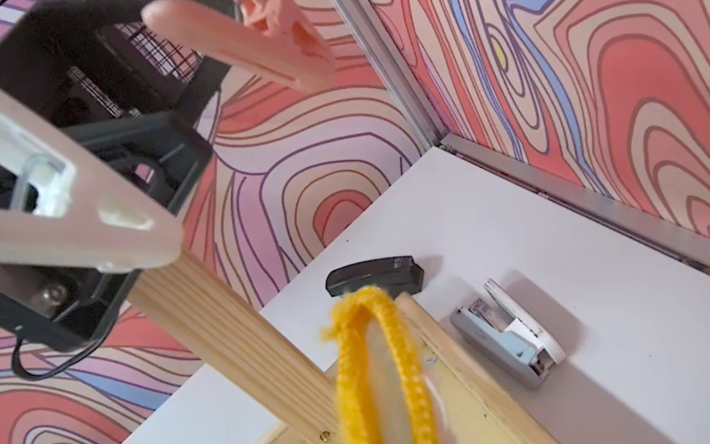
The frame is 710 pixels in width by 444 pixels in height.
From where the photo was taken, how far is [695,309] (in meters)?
0.338

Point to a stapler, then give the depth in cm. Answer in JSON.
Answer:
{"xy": [508, 331], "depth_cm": 39.8}

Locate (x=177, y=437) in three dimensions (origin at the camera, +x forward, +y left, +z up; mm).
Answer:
(666, 210, -245)

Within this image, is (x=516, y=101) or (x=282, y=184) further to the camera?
(x=282, y=184)

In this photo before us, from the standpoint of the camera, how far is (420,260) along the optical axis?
591 mm

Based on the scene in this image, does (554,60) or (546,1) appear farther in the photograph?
(554,60)

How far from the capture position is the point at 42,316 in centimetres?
18.0

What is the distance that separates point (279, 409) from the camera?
1.421ft

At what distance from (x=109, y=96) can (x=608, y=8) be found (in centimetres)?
30.6

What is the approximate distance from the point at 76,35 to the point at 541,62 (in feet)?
1.186

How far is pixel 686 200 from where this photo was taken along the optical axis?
385 millimetres

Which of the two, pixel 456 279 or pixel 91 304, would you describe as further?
pixel 456 279

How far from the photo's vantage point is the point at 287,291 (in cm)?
74.4

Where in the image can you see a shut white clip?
(111, 222)

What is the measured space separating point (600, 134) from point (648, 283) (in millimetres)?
131

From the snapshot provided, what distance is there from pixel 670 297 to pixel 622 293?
37mm

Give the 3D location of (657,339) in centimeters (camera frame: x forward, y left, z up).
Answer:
(34.3, -21.5, -7.8)

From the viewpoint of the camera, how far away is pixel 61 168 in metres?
0.148

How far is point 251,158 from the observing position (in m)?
0.754
